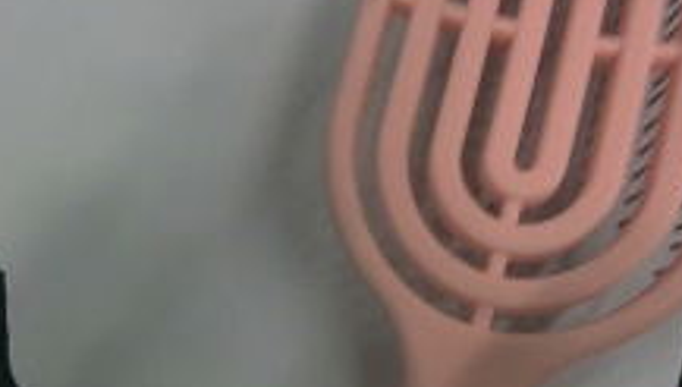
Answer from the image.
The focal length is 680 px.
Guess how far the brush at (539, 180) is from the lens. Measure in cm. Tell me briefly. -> The distance from the camera to the brush at (539, 180) is 12.3 cm.
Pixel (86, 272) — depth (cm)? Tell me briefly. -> The z-distance from the camera to pixel (86, 272) is 15.7 cm.
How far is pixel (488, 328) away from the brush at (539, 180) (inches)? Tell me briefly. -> The Euclidean distance from pixel (488, 328) to the brush at (539, 180) measures 1.1 in.
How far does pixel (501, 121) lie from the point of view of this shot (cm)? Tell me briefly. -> Pixel (501, 121) has a depth from the camera of 12.6 cm.
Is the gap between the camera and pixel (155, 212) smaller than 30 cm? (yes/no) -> yes
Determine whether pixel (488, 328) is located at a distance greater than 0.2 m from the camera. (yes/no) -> no
